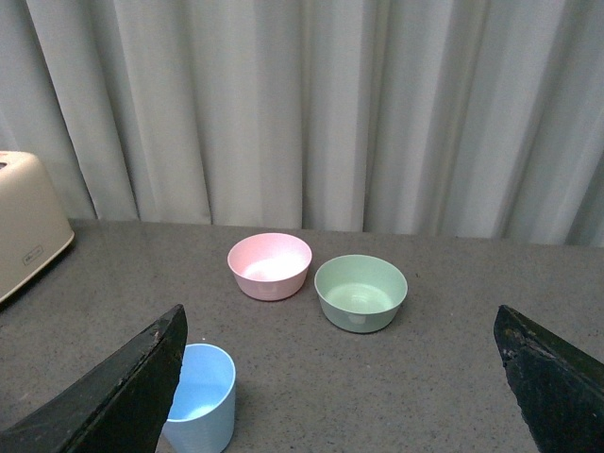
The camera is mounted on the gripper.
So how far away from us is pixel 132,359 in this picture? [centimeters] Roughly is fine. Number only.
8
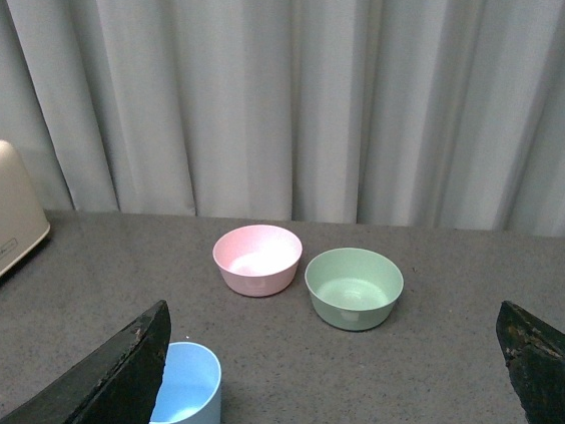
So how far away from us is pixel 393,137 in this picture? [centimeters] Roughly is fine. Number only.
63
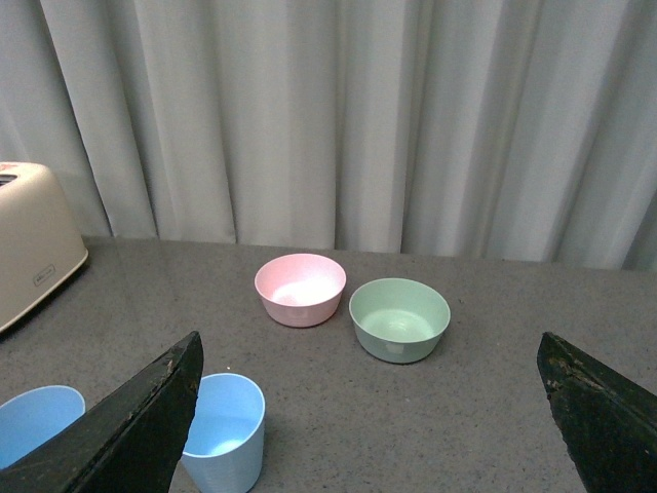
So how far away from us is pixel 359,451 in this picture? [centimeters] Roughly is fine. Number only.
37
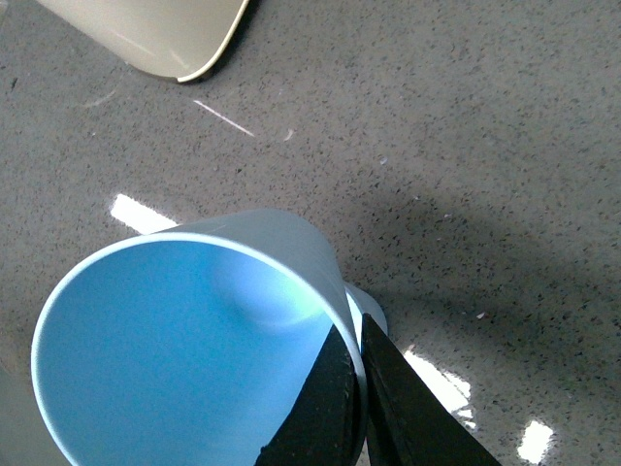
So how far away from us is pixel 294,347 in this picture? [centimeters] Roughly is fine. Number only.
17
